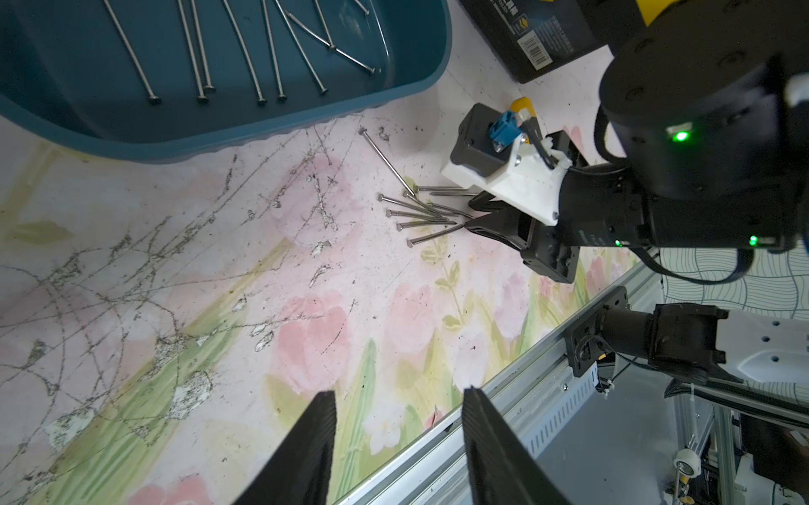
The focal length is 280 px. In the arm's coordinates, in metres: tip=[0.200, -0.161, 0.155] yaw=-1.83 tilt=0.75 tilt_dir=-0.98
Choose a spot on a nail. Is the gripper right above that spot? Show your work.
Nail: at (434, 235)
Spot straight below the gripper: (300, 329)
Error right in the picture ≈ 0.128 m
Error up in the picture ≈ 0.073 m
Picture right, in the arm's axes = (cos(yaw), sin(yaw)) = (cos(-1.83), sin(-1.83)) = (-0.256, -0.967)
Picture up, in the arm's axes = (-sin(yaw), cos(yaw)) = (0.967, -0.256)
Move = error right × picture right + error up × picture up = 0.128 × (-0.256, -0.967) + 0.073 × (0.967, -0.256) = (0.038, -0.142) m
Target = tip + move = (0.200, -0.161) + (0.038, -0.142) = (0.238, -0.303) m
Distance to move = √(0.038² + (-0.142)²) = 0.147 m
Lined up (within 0.02 m)? 0.147 ≥ 0.02, so no
